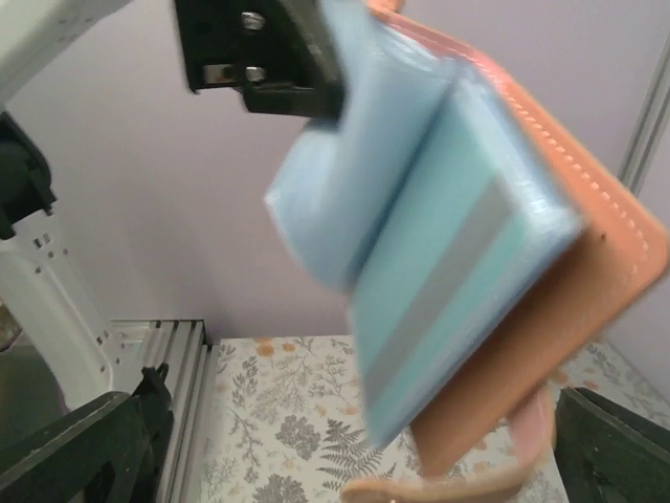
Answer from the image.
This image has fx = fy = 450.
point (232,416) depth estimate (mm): 625
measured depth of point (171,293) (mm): 772
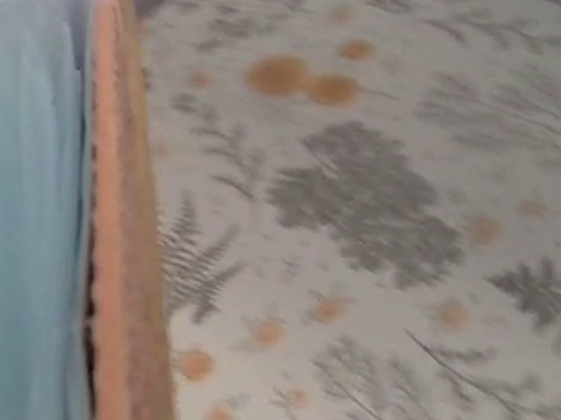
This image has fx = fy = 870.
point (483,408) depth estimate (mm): 443
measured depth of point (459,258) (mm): 498
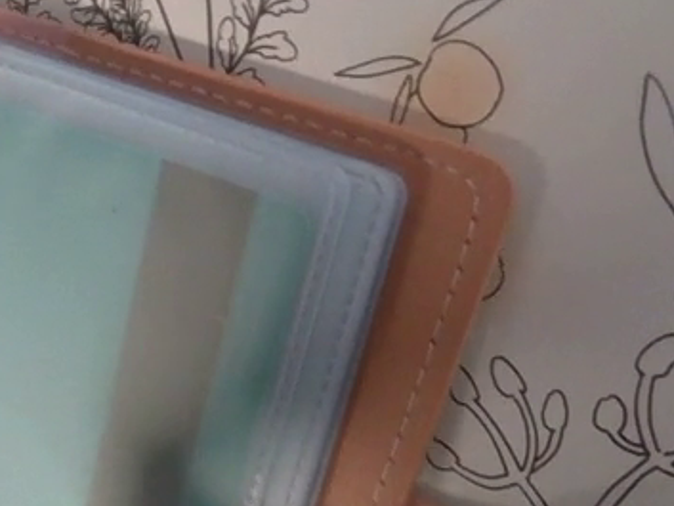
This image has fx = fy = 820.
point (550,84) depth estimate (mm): 88
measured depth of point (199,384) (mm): 96
